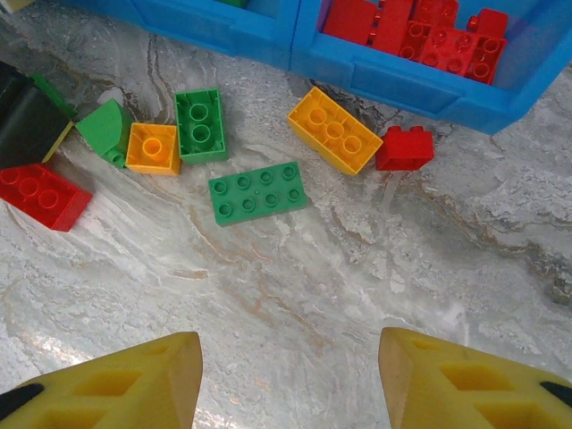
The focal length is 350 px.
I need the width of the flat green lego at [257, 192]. ~1.3 in
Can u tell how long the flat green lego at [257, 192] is ~2.5 in
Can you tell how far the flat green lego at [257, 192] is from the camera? ~9.4 in
